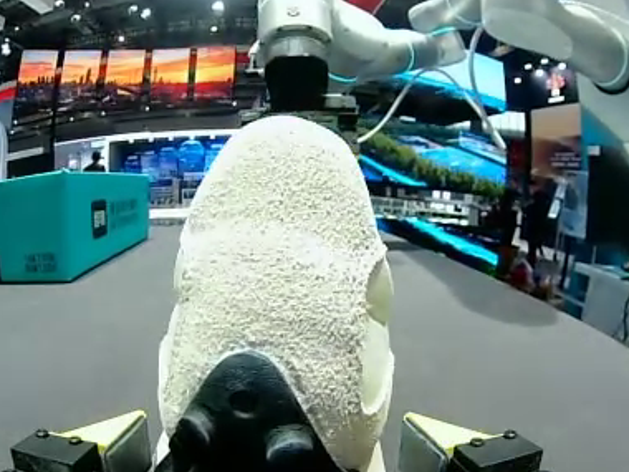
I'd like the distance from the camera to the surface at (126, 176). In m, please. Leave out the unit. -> 0.56
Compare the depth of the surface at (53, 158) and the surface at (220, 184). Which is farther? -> surface at (53, 158)
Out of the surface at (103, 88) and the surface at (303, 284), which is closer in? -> surface at (303, 284)
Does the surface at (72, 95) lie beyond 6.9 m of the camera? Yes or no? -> no
